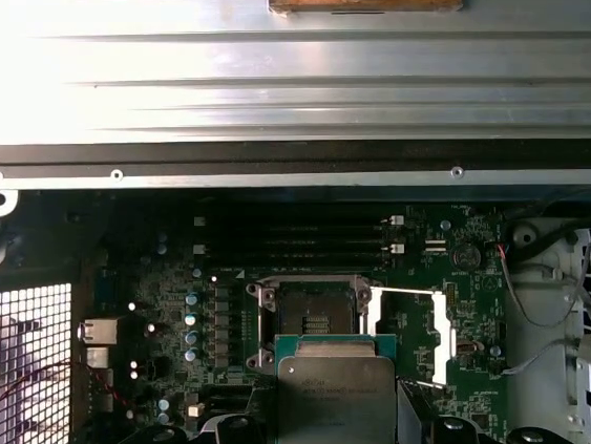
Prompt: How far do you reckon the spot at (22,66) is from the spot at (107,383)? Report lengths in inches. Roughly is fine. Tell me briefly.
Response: That's roughly 11 in.

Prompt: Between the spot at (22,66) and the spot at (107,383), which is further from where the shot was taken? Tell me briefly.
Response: The spot at (22,66) is the farther one.

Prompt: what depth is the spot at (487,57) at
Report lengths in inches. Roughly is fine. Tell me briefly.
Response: Approximately 13 in.

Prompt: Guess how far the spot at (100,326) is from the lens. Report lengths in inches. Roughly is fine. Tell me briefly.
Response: Estimated at 11 in.

